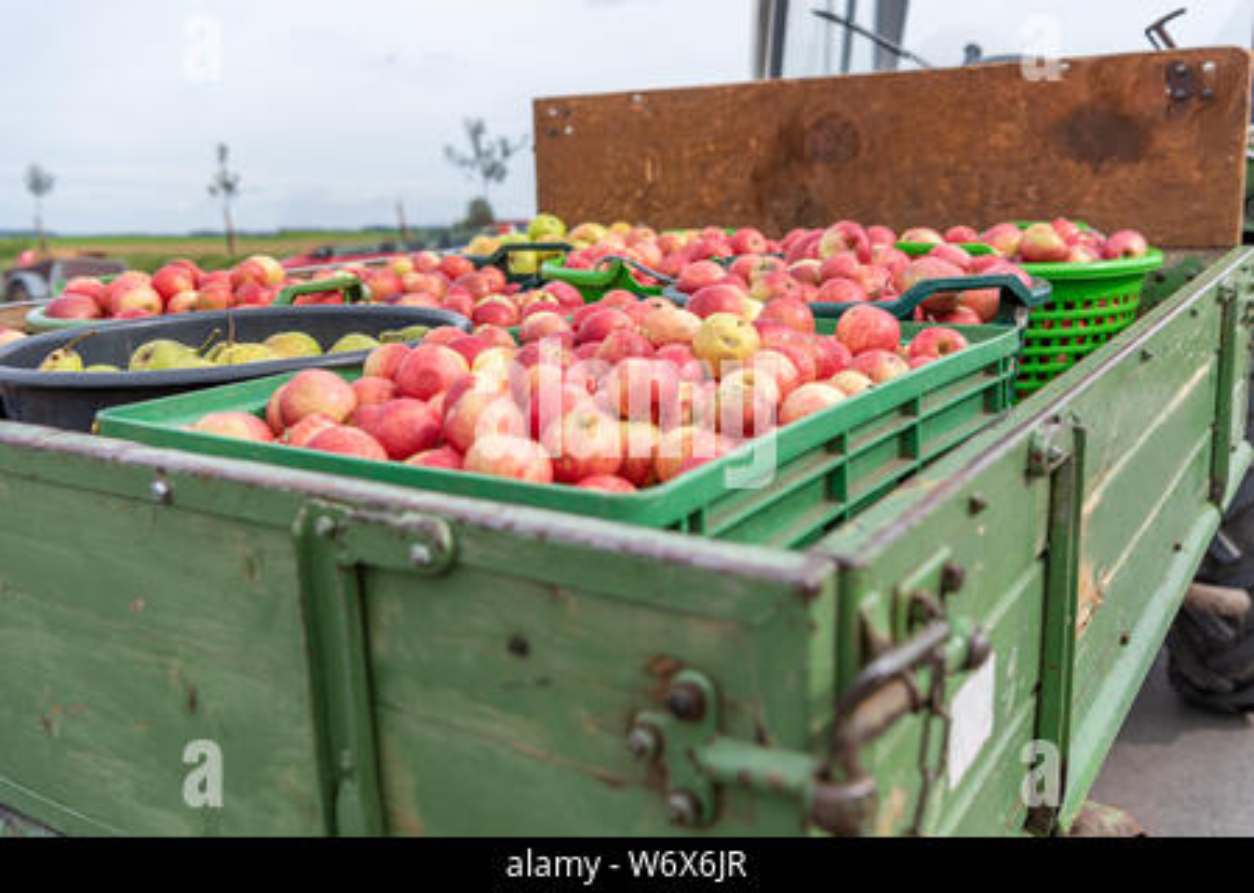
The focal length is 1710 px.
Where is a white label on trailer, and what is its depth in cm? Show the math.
Location: (970, 718)
Edge pixels: (950, 788), (990, 654)
Apparent span = √((990 - 950)² + (788 - 654)²) = 140 px
Real span ≈ 8.8 cm
Depth = focal length × real span / apparent span = 1710 × 8.8 / 140 = 107.5 cm
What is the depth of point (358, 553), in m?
0.999
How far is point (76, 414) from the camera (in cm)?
137.8
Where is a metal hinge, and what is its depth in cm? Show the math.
Location: (794, 771)
Edge pixels: (660, 782), (987, 657)
Apparent span = √((987 - 660)² + (782 - 657)²) = 350 px
Real span ≈ 18.4 cm
Depth = focal length × real span / apparent span = 1710 × 18.4 / 350 = 89.9 cm
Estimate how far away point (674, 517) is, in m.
1.010
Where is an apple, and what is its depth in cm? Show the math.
Location: (509, 459)
Edge pixels: (467, 453), (551, 464)
Apparent span = √((551 - 467)² + (464 - 453)²) = 85 px
Real span ≈ 5.8 cm
Depth = focal length × real span / apparent span = 1710 × 5.8 / 85 = 116.7 cm
